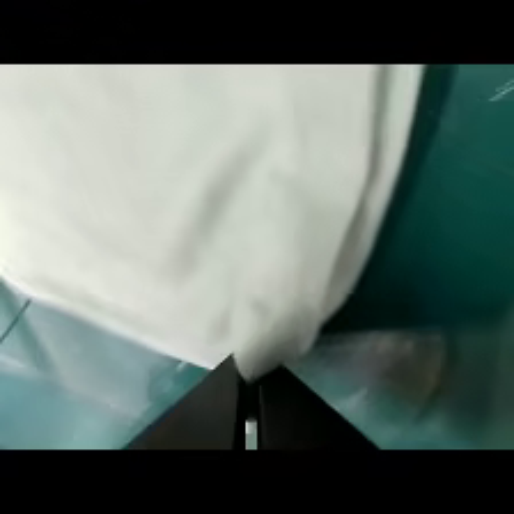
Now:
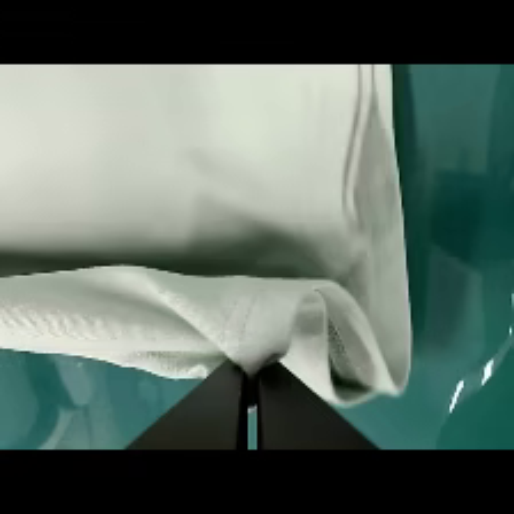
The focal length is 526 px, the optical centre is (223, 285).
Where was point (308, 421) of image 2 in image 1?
on the gripper
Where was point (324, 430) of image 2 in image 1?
on the gripper
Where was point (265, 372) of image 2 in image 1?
on the gripper
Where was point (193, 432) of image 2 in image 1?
on the gripper
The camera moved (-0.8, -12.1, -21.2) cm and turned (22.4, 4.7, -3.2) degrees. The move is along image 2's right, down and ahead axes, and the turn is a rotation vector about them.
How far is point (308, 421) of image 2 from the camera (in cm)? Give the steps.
In image 1: it moves with the camera, so can't triangulate
Depth ≈ 11.4 cm
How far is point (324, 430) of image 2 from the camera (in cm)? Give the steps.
In image 1: it moves with the camera, so can't triangulate
Depth ≈ 11.0 cm
